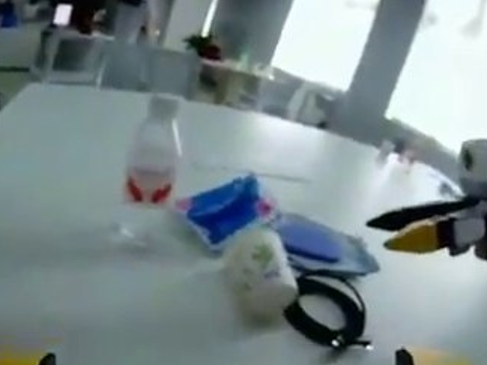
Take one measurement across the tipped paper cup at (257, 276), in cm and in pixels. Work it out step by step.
True span ≈ 6.3 cm
Opposite edges: (234, 286), (289, 263)
Span in pixels = √((289 − 234)² + (286 − 263)²) = 60 px
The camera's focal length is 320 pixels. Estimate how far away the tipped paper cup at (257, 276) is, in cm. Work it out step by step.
Depth = focal length × true span / span in pixels = 320 × 6.3 / 60 = 33.6 cm
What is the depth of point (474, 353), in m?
0.345
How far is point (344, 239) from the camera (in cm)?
50.8
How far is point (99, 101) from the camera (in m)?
0.857
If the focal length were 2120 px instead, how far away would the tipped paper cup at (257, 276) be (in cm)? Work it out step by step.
Depth = focal length × true span / span in pixels = 2120 × 6.3 / 60 = 222.6 cm
